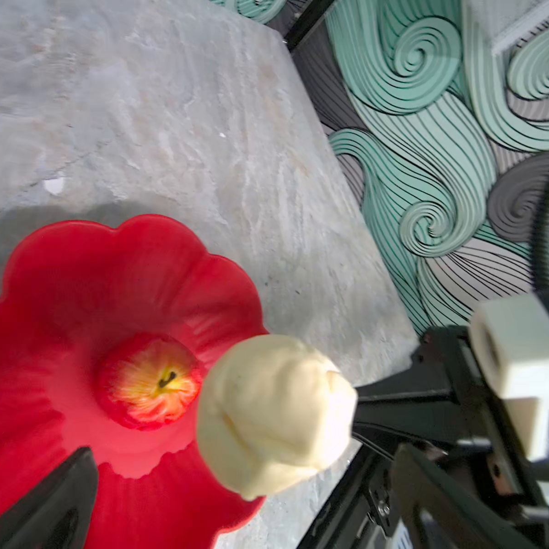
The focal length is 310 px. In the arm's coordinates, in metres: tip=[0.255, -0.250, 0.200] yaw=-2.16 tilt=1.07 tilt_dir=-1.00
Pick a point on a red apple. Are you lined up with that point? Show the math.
Red apple: at (152, 381)
Where the gripper would land if lowered vertically: (89, 454)
Gap right in the image ≈ 0.015 m
Gap up in the image ≈ 0.040 m
Image right, in the arm's axes = (cos(yaw), sin(yaw)) = (cos(-2.16), sin(-2.16)) = (-0.556, -0.831)
Image up, in the arm's axes = (-sin(yaw), cos(yaw)) = (0.831, -0.556)
Move = gap right × image right + gap up × image up = 0.015 × (-0.556, -0.831) + 0.040 × (0.831, -0.556) = (0.025, -0.035) m
Goal = tip + move = (0.255, -0.250) + (0.025, -0.035) = (0.280, -0.285) m
Distance to move = √(0.025² + (-0.035)²) = 0.043 m
Lined up (within 0.02 m)? 0.043 ≥ 0.02, so no
